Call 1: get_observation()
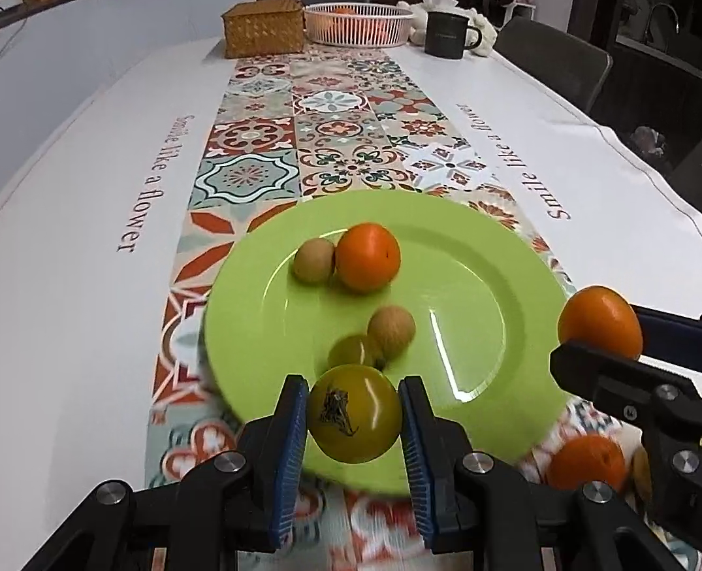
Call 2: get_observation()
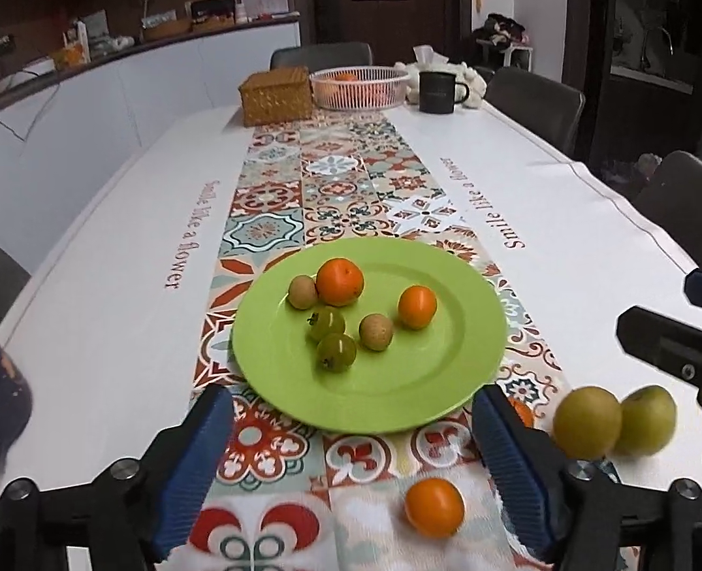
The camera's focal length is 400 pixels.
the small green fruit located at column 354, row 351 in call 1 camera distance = 19.3 cm
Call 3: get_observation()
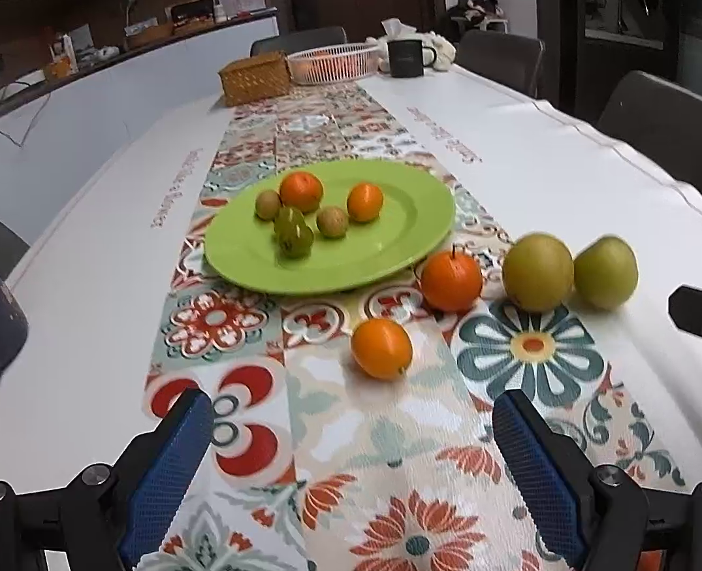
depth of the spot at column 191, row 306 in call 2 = 37.1 cm
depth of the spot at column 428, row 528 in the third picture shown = 15.5 cm
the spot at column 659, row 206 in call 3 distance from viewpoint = 33.6 cm
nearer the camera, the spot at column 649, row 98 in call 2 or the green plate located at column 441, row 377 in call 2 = the green plate located at column 441, row 377 in call 2
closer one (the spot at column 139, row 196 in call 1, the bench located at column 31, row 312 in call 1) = the bench located at column 31, row 312 in call 1
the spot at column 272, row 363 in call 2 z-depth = 29.2 cm
